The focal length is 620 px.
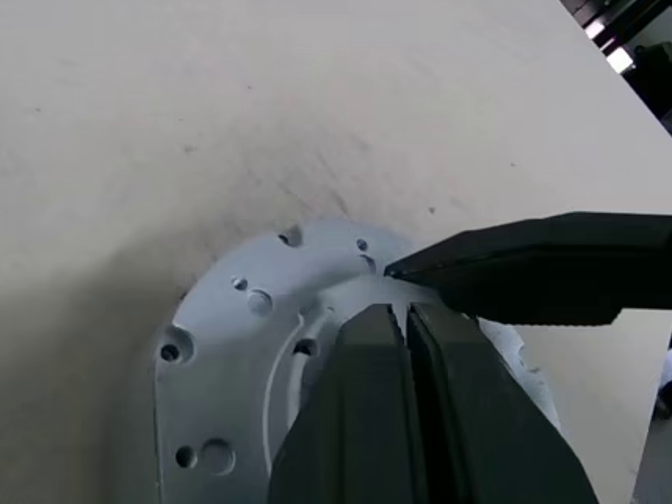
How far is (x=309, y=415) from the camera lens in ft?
0.24

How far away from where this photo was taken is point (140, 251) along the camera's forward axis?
142 millimetres

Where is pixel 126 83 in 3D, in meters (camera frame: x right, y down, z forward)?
(-0.056, -0.045, 0.166)

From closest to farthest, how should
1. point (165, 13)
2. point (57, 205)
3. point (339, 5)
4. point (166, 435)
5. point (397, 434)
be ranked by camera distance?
point (397, 434), point (166, 435), point (57, 205), point (165, 13), point (339, 5)

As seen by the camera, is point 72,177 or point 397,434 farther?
point 72,177

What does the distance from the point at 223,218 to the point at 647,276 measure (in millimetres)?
102

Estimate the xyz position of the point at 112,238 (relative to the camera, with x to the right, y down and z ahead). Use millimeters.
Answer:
(-50, -3, 139)

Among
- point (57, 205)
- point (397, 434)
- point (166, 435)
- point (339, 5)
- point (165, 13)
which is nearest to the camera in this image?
point (397, 434)

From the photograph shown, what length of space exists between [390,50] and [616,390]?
17.4 cm

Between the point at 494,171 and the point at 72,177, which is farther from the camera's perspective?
the point at 494,171

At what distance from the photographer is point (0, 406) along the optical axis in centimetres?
10.7

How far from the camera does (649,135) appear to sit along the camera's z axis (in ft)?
1.62

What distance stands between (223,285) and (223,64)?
0.10m

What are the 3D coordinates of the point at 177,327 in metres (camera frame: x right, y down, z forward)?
(-0.027, 0.013, 0.106)

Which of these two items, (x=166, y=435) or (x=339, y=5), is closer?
(x=166, y=435)

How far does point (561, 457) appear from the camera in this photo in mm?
64

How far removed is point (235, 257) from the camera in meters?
0.12

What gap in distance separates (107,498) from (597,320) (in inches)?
4.28

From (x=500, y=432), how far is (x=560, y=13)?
0.53 m

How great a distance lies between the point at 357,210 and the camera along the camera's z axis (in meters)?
0.20

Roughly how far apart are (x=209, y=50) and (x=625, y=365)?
0.21 m

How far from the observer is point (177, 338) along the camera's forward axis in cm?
10.7

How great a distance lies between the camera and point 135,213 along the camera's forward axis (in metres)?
0.15
